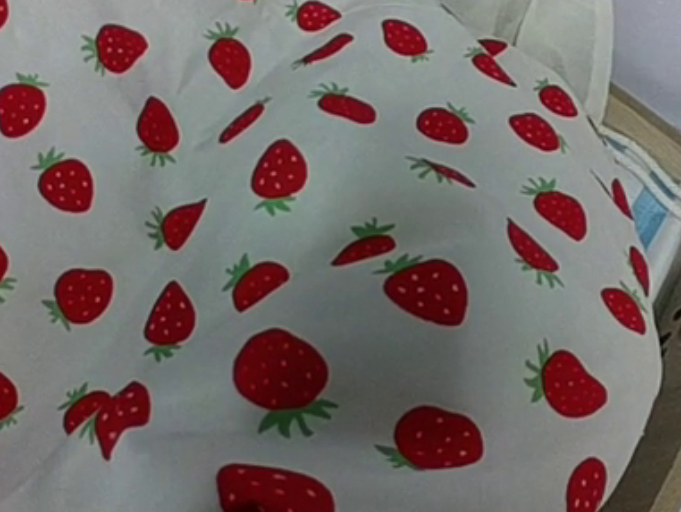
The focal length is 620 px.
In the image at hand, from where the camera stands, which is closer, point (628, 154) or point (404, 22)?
point (404, 22)

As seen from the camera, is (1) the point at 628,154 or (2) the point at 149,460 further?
(1) the point at 628,154

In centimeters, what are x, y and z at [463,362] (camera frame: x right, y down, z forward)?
(2.3, 1.9, 11.0)

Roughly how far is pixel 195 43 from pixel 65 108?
0.052 m

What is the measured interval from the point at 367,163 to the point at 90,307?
0.088 meters

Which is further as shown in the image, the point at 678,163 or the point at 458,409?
the point at 678,163

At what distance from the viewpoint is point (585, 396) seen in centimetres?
11.2

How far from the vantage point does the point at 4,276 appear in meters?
0.159

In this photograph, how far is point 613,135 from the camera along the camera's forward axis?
1.067 feet

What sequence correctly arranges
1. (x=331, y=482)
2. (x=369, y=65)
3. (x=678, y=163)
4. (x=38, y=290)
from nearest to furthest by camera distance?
1. (x=331, y=482)
2. (x=38, y=290)
3. (x=369, y=65)
4. (x=678, y=163)

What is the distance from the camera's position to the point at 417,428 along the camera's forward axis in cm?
10.0

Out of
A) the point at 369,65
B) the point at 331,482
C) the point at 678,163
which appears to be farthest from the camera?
the point at 678,163

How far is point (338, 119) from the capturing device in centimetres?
17.6

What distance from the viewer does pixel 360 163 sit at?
0.162 metres

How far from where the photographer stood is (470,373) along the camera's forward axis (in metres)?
0.109

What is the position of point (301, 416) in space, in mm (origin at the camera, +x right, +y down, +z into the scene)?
(-7, 27, 103)

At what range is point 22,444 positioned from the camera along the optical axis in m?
0.150

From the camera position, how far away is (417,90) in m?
0.186

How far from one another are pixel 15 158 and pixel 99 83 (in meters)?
0.036

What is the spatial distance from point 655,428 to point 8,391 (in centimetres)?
24.8

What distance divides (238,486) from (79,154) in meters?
0.123

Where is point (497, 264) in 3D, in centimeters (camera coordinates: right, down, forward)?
(3.3, 0.2, 12.8)

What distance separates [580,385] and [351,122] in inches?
3.89
